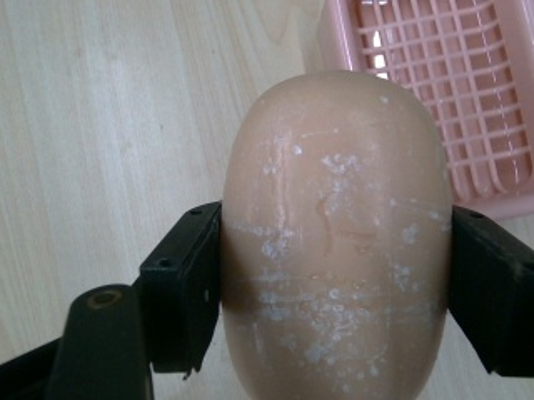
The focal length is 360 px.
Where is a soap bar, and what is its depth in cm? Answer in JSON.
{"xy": [337, 205], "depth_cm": 6.8}
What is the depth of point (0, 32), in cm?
17.9
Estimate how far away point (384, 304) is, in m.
0.068
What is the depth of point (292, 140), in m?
0.069
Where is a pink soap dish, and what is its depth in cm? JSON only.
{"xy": [461, 49], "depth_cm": 15.9}
